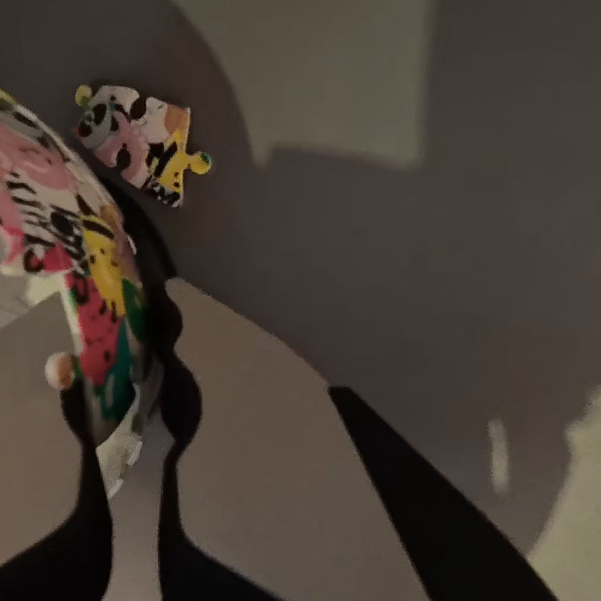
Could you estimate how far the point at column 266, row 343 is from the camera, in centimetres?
It's roughly 10.5 cm from the lens.
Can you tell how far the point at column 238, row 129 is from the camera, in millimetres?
It's about 155 mm away.
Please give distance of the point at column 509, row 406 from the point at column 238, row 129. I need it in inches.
About 3.6 in apart.
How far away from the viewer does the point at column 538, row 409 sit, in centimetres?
It's 14.8 cm away.
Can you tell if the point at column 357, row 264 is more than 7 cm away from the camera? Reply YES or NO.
YES
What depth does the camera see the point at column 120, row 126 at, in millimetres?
Its depth is about 158 mm.
